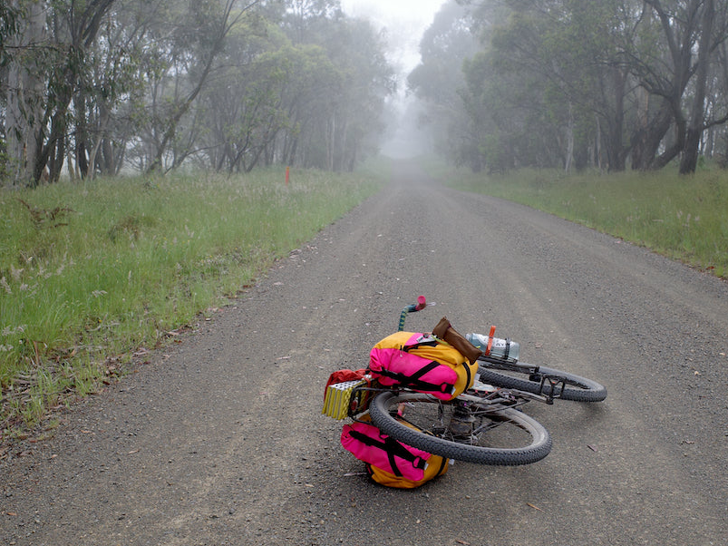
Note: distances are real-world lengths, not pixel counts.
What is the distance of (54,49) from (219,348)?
8.54 m

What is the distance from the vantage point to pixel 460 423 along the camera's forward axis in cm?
357

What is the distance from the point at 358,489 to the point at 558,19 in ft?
82.2

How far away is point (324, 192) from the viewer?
20956mm

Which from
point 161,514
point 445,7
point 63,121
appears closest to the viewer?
point 161,514

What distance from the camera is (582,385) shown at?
4112mm

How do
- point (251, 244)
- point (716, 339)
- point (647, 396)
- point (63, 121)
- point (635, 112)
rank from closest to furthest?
point (647, 396) → point (716, 339) → point (251, 244) → point (63, 121) → point (635, 112)

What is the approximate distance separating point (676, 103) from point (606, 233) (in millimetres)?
10788

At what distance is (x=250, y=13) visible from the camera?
84.5ft

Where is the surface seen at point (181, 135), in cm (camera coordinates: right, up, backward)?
(-691, 529, -2366)

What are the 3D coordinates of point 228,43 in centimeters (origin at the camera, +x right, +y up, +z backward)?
(-651, 1124, -2980)

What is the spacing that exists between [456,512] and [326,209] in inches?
528

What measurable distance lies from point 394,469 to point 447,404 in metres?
0.79

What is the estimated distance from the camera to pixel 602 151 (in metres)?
29.9

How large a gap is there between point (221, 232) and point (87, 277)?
3632 mm

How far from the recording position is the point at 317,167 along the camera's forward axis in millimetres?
48856

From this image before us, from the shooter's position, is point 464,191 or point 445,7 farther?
point 445,7

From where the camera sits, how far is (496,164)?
1443 inches

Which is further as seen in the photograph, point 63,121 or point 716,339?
point 63,121

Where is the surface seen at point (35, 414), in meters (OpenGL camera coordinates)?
(-2.21, -0.96, -4.26)

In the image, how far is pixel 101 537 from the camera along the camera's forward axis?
9.49 feet

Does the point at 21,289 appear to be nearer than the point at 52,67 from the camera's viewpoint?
Yes

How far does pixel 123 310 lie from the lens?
21.0 ft
